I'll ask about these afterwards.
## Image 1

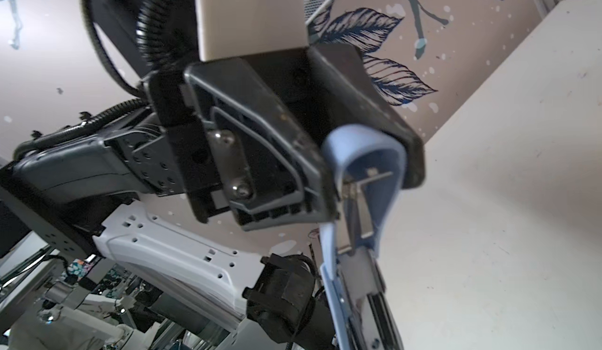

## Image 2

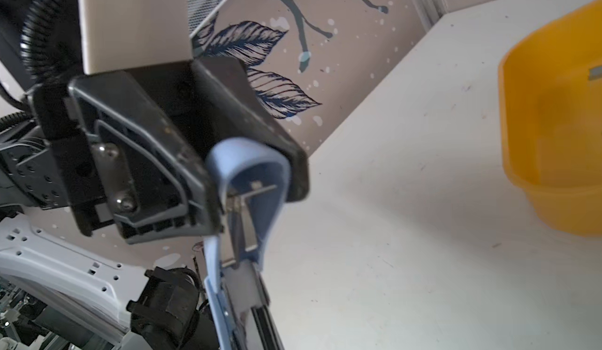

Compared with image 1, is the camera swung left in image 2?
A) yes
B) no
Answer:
B)
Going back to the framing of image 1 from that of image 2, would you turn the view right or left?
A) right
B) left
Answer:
B)
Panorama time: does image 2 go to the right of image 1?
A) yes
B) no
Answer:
A)
